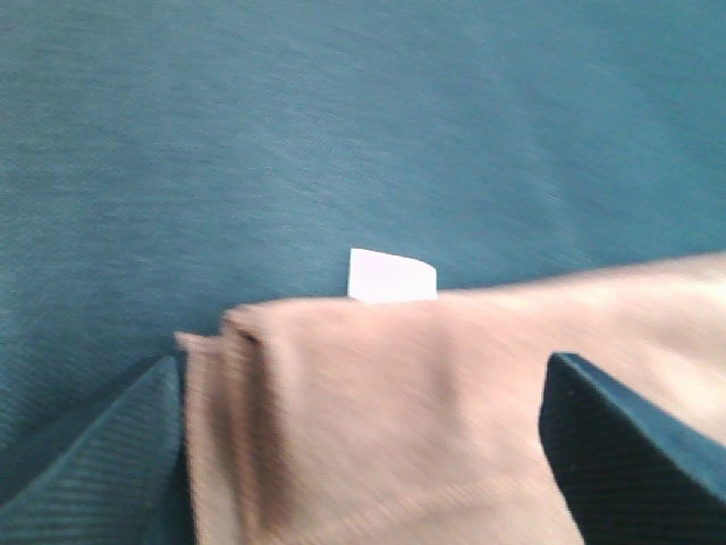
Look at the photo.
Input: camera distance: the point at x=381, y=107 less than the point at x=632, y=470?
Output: No.
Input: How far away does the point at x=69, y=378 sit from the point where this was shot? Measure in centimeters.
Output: 15.6
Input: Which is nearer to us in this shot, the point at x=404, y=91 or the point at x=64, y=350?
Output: point at x=64, y=350
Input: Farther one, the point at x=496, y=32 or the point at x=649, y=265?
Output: point at x=496, y=32
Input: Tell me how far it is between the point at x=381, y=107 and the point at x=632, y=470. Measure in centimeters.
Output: 18.3
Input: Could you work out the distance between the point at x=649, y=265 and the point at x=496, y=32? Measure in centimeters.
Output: 13.8
